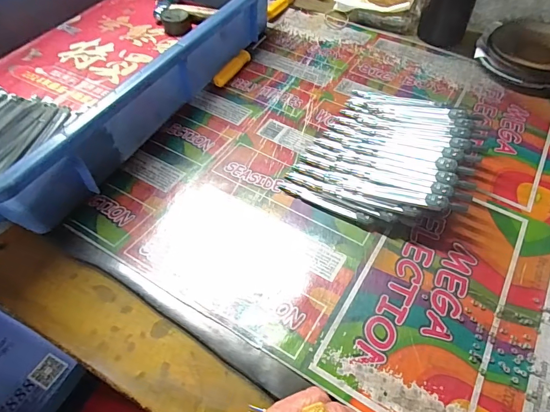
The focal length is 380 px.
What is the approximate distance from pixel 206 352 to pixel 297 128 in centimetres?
25.1

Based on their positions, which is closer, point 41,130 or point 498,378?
point 498,378

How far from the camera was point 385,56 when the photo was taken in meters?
0.503

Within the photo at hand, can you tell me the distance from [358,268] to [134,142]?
24.8 cm

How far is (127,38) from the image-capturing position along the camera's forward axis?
529mm

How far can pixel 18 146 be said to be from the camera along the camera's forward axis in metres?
0.335

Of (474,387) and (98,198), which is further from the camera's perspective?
(98,198)

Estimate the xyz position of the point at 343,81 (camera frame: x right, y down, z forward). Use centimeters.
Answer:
(8.7, -15.7, 47.1)

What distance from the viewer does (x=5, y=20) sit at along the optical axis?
482mm

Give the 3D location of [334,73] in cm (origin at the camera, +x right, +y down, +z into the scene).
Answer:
(7.7, -17.0, 48.2)

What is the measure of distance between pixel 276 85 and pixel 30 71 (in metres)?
0.298

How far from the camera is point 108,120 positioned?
0.335 meters

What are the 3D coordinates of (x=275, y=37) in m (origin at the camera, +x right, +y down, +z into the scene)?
(0.002, -0.234, 0.529)

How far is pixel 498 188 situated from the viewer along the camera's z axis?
359 millimetres

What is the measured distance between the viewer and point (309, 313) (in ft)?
0.948

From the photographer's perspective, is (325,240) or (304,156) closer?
(325,240)

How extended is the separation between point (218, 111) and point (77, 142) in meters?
0.165

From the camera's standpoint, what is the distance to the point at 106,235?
0.336m

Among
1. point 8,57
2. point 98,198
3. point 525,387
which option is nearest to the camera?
point 525,387

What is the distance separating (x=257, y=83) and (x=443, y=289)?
322mm

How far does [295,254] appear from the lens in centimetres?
32.4

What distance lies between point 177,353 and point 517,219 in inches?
12.25

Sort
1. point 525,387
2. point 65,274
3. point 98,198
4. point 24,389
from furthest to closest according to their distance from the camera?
point 24,389 > point 98,198 > point 65,274 > point 525,387
